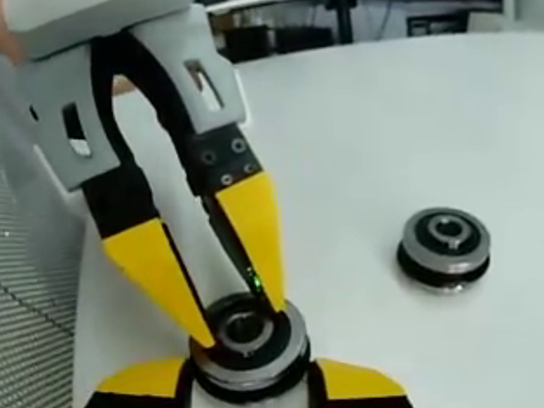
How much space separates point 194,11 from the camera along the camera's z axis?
13.8cm

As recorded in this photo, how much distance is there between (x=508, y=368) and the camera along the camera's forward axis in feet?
0.355

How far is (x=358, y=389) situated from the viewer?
0.088 m

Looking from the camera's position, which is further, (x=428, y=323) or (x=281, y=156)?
(x=281, y=156)

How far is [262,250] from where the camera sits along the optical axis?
0.406ft

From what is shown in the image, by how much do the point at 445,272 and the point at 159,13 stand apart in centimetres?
15.6

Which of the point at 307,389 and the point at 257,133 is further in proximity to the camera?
the point at 257,133

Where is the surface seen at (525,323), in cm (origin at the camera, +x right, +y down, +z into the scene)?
(10.6, 5.1, 12.2)

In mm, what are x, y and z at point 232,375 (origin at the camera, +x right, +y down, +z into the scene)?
(-12, 55, 109)

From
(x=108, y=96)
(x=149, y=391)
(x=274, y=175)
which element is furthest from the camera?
(x=274, y=175)

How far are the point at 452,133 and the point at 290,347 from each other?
237 mm

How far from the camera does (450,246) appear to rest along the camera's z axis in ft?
0.467

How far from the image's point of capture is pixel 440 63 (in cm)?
46.6

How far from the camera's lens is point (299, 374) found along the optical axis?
11.8 cm

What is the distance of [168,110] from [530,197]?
21.2cm

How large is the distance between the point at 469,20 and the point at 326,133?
2046mm

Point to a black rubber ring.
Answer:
[250, 335]

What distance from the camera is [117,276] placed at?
0.177 m
